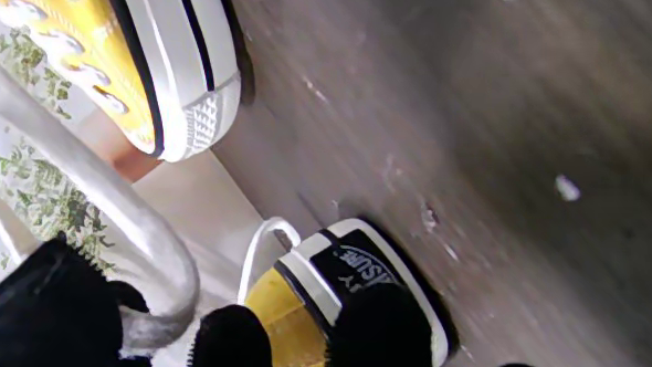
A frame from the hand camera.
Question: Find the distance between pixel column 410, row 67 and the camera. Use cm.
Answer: about 11.1 centimeters

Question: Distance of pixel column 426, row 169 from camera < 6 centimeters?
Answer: no

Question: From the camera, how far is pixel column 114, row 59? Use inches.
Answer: about 7.1 inches

